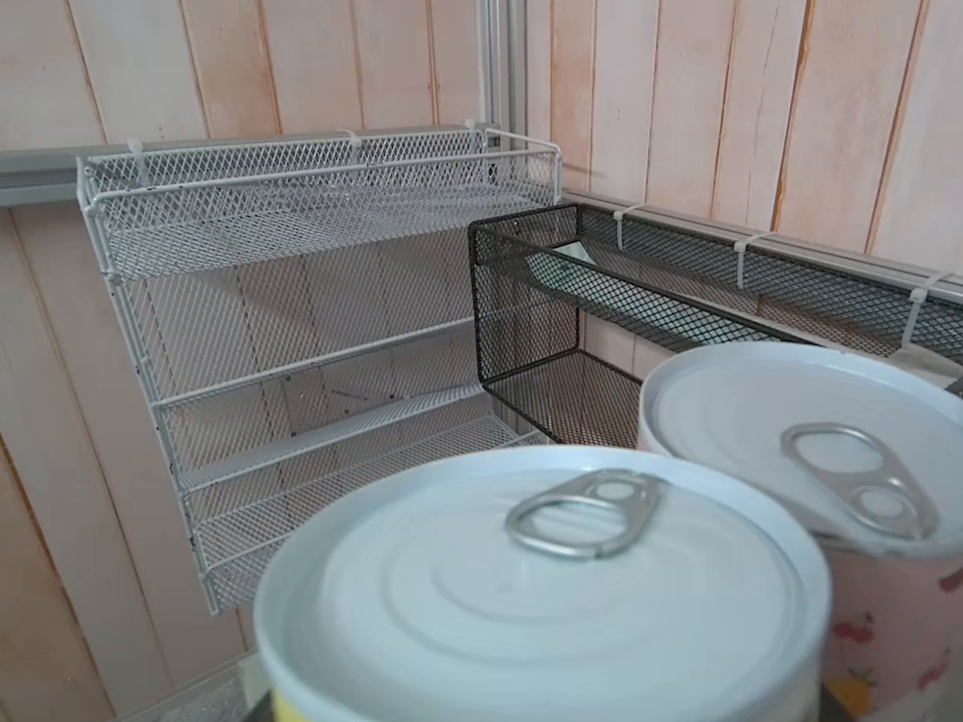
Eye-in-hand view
1. If the gripper moves 0.019 metres in the direction it points, is it still short of the pink-labelled can at x=835, y=442, or not?
Yes.
2. My fingers vs the yellow-labelled can at x=547, y=659: how far apart, left to right? Tell me briefly.
Around 0.002 metres to the right.
3. left or right of the gripper, the pink-labelled can at x=835, y=442? Answer in a sentence.
Pretty sure it's right.
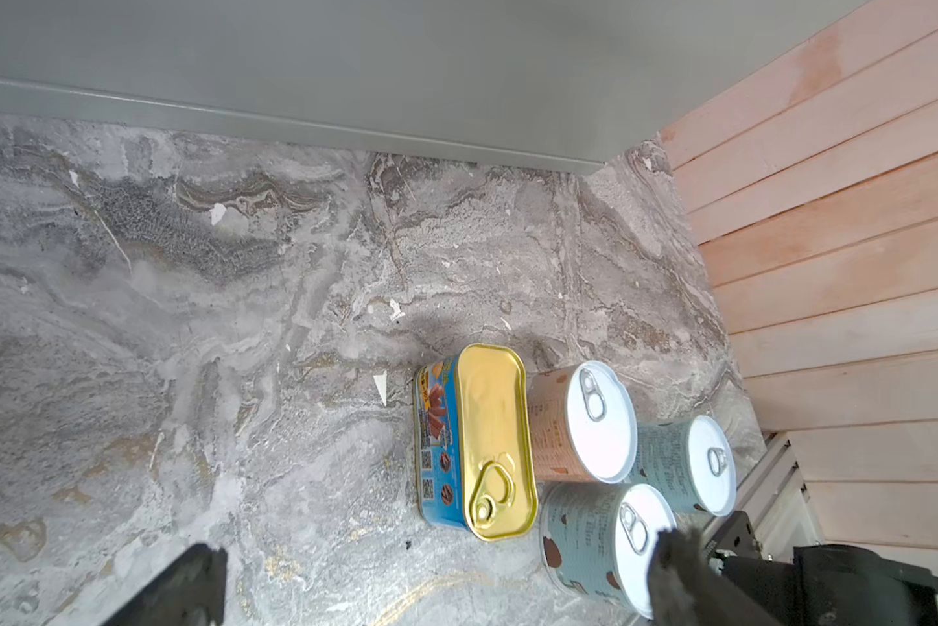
4. If the gripper moves 0.31 metres in the direction it points, is it still short of the gold tin at x=494, y=444, or not?
No.
5. My fingers vs the gold tin at x=494, y=444: how far apart, left to right? Tell me briefly.
Around 0.038 metres to the right.
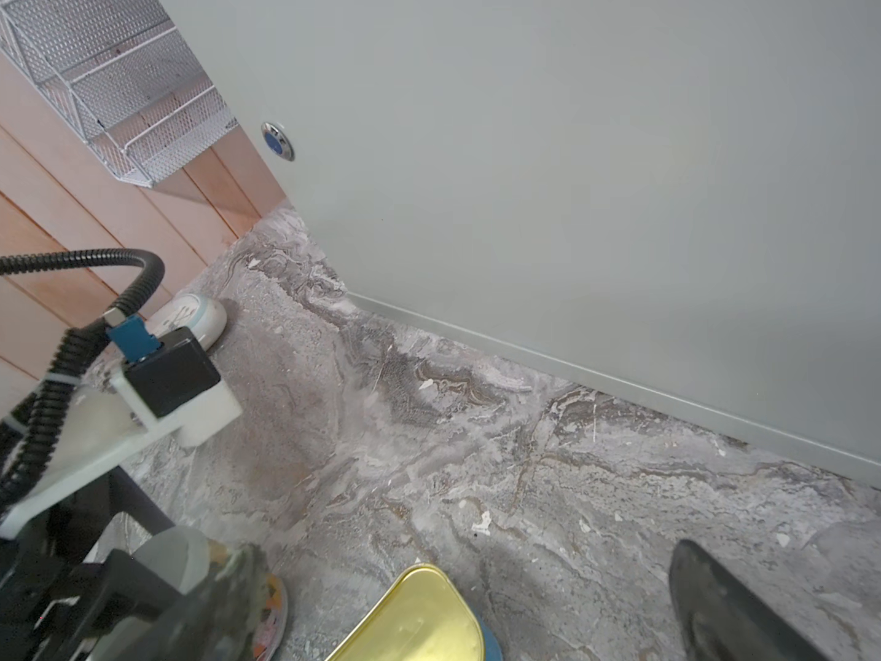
6. If the gripper moves 0.07 metres in the direction it points, is it still short of the gold tin at x=413, y=637, or not?
No.
7. My fingers vs the gold tin at x=413, y=637: how far apart, left to right? Tell me briefly.
Around 0.020 metres to the left.
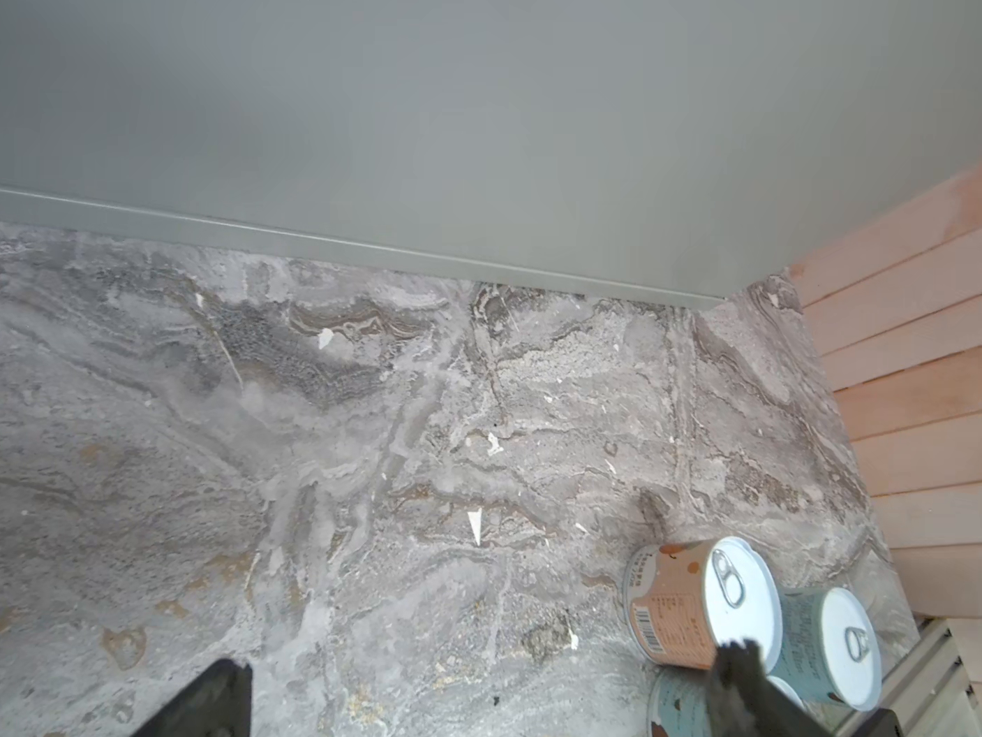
8. If the gripper moves 0.34 metres in the direction it points, is it still short of the pink can at x=679, y=608, or not?
No.
9. My fingers vs the pink can at x=679, y=608: how far apart, left to right? Tell me briefly.
Around 0.126 metres to the right.
